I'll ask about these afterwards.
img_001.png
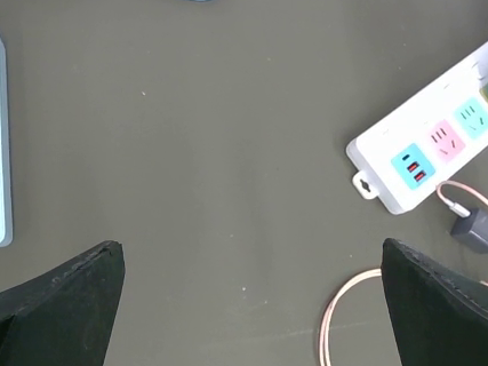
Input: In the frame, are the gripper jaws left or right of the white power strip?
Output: left
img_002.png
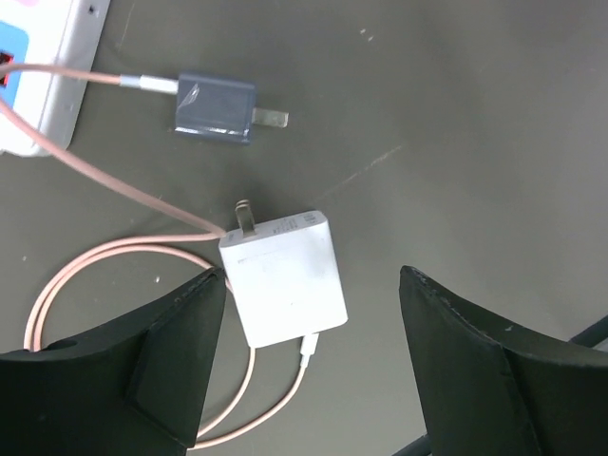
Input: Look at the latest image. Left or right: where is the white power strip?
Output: left
